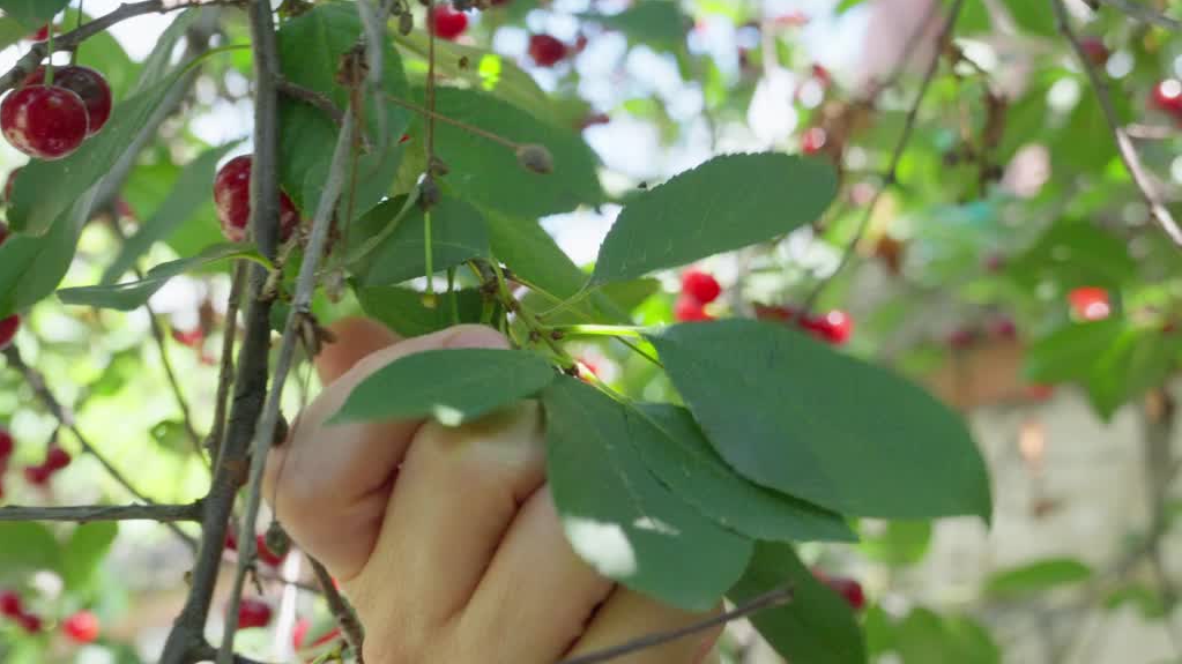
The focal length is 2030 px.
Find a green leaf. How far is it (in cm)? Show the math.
Pixel: (824, 423)
Opposite edges: (653, 343), (990, 500)
Size in pixels = sqrt((990 - 653)**2 + (500 - 343)**2) = 372 px
True size ~ 5.9 cm
Distance from the camera = focal length * true size / size in pixels = 2030 * 5.9 / 372 = 32.2 cm
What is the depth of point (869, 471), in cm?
31.6
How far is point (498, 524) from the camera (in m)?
0.339
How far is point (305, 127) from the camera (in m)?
0.398
